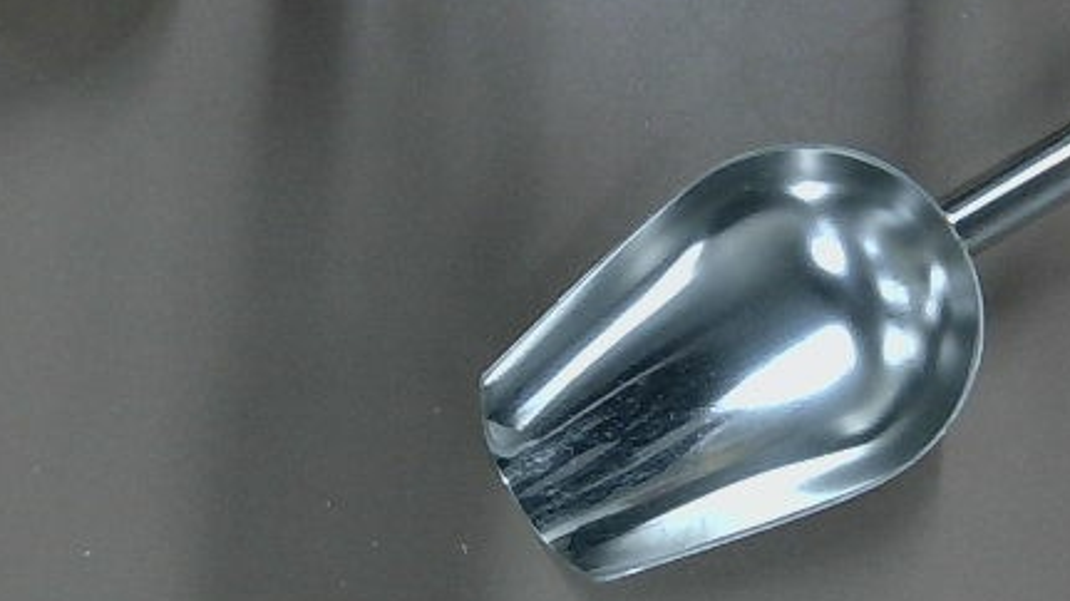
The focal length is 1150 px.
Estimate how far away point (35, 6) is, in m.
0.360
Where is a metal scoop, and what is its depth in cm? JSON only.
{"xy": [765, 351], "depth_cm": 32.4}
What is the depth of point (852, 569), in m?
0.346
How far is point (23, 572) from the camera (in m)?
0.349
